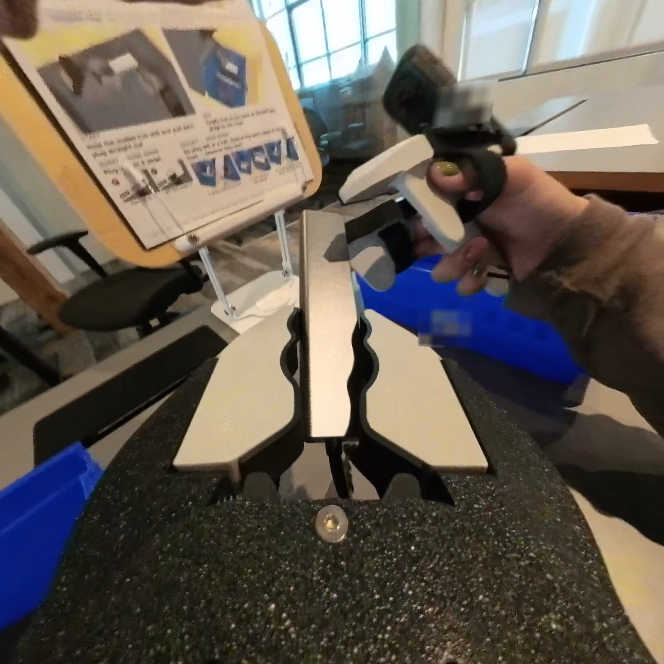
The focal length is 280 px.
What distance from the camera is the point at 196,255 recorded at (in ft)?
4.338

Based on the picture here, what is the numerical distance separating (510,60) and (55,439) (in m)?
4.622

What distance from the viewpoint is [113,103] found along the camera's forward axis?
0.282 metres

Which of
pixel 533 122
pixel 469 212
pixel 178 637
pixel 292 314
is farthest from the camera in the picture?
pixel 533 122

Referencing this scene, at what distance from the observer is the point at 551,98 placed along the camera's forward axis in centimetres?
286.0

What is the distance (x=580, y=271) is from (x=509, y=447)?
0.553 ft

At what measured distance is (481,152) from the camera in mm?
160

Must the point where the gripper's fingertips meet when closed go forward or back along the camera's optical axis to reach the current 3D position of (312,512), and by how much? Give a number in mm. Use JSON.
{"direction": "back", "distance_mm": 93}

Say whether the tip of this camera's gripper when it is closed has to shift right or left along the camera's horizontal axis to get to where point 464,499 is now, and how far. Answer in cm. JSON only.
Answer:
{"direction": "right", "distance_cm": 2.7}

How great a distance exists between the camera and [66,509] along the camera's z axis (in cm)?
21.4

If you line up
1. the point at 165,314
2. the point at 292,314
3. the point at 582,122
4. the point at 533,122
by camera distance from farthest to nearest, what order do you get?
the point at 165,314
the point at 533,122
the point at 582,122
the point at 292,314

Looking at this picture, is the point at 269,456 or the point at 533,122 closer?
the point at 269,456

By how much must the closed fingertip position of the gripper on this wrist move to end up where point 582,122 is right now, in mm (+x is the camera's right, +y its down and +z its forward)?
(772, -634, 715)

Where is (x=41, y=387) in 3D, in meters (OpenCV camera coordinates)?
(-1.641, 0.311, 1.573)

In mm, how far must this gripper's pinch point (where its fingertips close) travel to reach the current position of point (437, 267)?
119

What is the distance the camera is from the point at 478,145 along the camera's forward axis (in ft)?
0.550

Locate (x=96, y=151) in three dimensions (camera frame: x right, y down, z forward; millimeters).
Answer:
(-235, -180, 278)

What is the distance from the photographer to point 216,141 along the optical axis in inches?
13.78

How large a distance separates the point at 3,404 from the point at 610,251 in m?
2.402

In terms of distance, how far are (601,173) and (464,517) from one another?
754 millimetres

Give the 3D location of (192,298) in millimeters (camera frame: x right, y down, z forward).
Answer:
(-1047, -248, 2090)

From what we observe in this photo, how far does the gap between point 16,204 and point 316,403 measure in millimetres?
3821

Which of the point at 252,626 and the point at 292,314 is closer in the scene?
the point at 252,626

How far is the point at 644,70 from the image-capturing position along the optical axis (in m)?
2.396

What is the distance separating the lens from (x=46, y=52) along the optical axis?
249mm

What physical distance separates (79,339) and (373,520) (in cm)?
254.3
